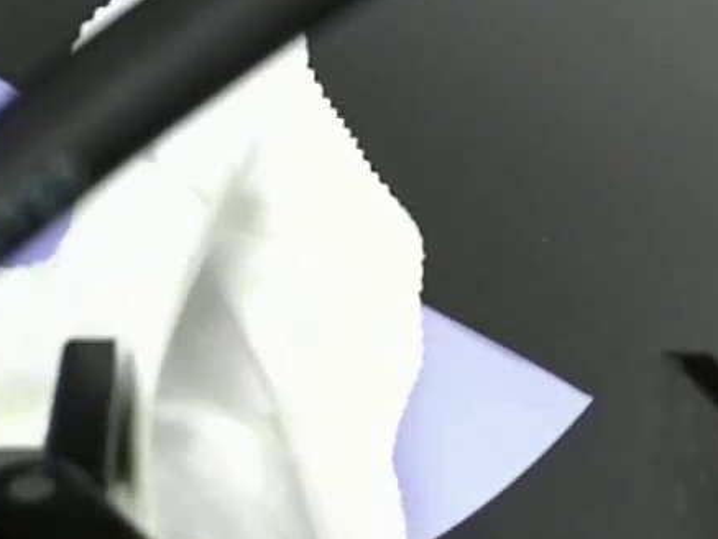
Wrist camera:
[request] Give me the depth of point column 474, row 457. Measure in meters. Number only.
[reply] 0.277
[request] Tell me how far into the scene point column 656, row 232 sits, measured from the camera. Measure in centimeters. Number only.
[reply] 26.8
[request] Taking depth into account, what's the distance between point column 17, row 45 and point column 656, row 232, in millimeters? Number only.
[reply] 139
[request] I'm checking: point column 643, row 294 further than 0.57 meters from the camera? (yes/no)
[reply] no
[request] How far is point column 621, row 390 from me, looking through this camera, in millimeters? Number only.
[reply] 278
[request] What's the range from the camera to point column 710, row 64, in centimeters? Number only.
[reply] 25.8
